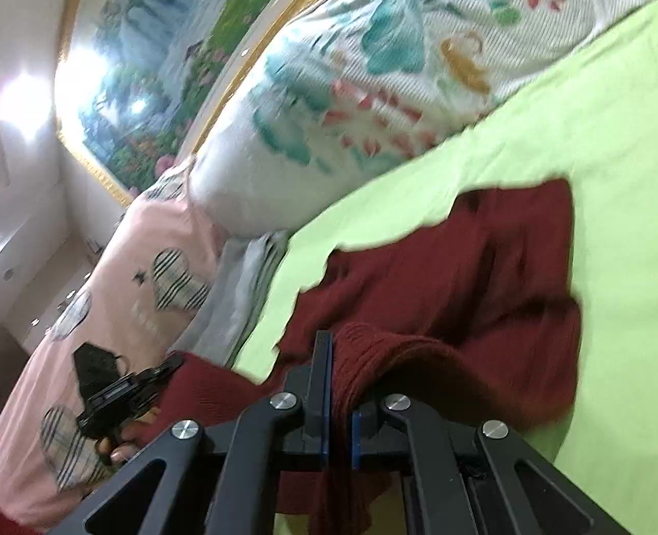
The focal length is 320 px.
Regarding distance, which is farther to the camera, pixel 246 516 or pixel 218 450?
pixel 218 450

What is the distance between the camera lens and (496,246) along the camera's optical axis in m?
0.284

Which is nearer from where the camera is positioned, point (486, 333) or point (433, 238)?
point (486, 333)

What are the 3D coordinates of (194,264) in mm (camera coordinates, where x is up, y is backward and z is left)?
(5, -938, 424)

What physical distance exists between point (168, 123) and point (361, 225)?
3.103 ft

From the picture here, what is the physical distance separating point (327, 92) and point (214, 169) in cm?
42.1

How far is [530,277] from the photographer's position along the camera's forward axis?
0.724 ft

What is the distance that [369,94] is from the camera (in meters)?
0.533

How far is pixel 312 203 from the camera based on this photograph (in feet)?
2.542

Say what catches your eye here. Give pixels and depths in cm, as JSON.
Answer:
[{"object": "pink heart-patterned pillow", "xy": [134, 290], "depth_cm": 73.9}]

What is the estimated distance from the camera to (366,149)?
2.062 feet

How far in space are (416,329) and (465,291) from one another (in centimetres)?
5.8

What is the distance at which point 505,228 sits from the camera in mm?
284

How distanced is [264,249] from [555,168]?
69.1cm

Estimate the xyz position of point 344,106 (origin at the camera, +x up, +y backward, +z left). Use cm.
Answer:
(31.6, -56.5, -2.9)

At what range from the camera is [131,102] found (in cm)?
99.7

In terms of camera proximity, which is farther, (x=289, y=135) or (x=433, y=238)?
(x=289, y=135)

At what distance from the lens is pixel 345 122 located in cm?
59.1
